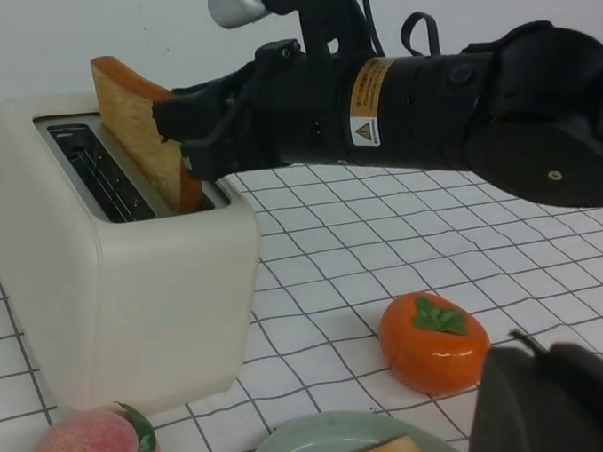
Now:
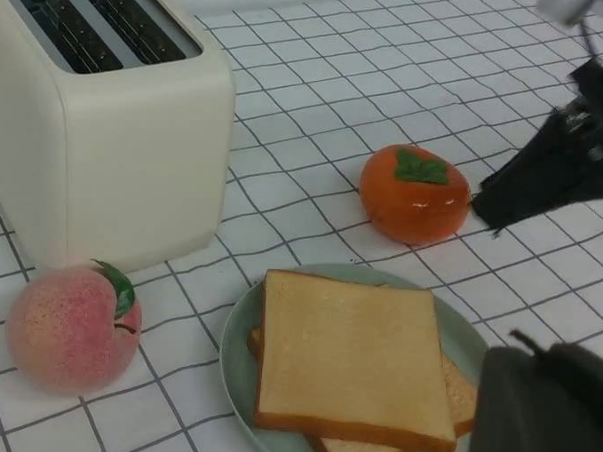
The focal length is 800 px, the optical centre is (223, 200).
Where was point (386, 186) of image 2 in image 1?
[405, 335]
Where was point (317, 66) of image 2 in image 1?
[337, 210]
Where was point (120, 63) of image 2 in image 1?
[152, 212]
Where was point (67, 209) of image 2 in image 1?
[95, 351]
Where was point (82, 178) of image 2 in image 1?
[110, 322]
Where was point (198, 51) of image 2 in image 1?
[226, 202]
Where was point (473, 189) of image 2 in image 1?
[492, 339]
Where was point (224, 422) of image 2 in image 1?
out of view
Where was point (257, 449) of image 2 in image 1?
out of view
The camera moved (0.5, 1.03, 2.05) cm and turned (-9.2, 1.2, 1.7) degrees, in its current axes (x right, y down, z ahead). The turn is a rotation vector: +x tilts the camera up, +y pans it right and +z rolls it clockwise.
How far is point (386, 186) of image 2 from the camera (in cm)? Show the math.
Same point in image 1: (405, 335)
Lens distortion: small
Corrected for the turn = (405, 335) rotated by (9.2, -1.2, -1.7) degrees = (387, 200)
Parallax in y = 200 - 186 = 14 px
Pixels from centre = 200 - 200 = 0 px
Depth = (focal length * move down - pixels from centre * move ahead) / parallax = (800 * 1.03 - 0 * 2.05) / 14 = (824 - 0) / 14 = 824 / 14 = 58.9 cm
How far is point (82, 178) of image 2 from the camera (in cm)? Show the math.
Same point in image 1: (110, 322)
Lens distortion: small
Corrected for the turn = (110, 322) rotated by (9.2, -1.2, -1.7) degrees = (96, 196)
Parallax in y = 196 - 178 = 18 px
Pixels from centre = 196 - 200 = -4 px
Depth = (focal length * move down - pixels from centre * move ahead) / parallax = (800 * 1.03 - (-4) * 2.05) / 18 = (824 - (-8.2)) / 18 = 832.2 / 18 = 46.2 cm
